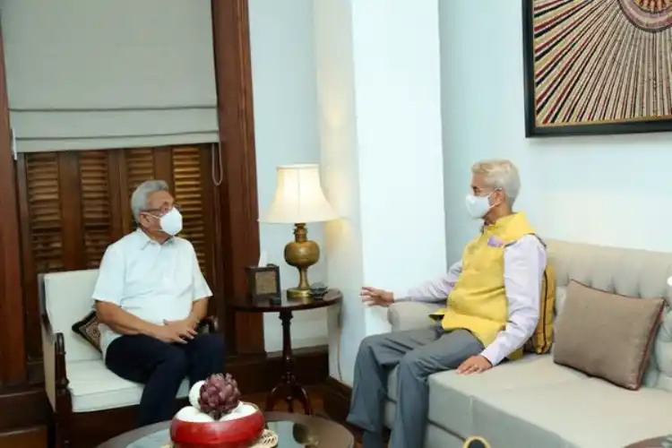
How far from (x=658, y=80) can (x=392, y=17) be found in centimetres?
138

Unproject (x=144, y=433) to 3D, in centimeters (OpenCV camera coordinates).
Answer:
(-63, 69, 296)

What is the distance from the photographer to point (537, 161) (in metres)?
4.02

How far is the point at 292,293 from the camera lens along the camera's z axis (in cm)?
440

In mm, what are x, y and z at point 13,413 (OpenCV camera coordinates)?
(-1582, 931, 4434)

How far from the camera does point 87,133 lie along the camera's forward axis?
15.3 ft

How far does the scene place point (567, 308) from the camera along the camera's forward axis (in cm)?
331

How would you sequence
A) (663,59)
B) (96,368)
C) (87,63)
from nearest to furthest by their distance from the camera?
(663,59) < (96,368) < (87,63)

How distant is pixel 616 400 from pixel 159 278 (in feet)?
6.74

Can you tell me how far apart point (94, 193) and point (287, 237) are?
3.49 feet

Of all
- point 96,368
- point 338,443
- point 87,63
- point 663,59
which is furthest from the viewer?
point 87,63

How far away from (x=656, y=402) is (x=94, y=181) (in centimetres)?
312

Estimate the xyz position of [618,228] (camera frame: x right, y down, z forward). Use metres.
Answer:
(1.12, 0.02, 3.57)

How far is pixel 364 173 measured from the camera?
166 inches

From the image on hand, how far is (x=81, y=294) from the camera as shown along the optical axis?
4.11 metres

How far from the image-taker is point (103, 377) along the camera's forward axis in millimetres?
3764

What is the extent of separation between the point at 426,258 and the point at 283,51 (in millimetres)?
1469

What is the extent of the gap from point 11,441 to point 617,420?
9.63 ft

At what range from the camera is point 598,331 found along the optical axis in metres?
3.12

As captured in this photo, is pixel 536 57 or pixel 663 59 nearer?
pixel 663 59

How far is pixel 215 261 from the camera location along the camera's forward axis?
5.08 meters

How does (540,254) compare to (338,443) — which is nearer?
(338,443)

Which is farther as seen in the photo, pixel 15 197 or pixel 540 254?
pixel 15 197
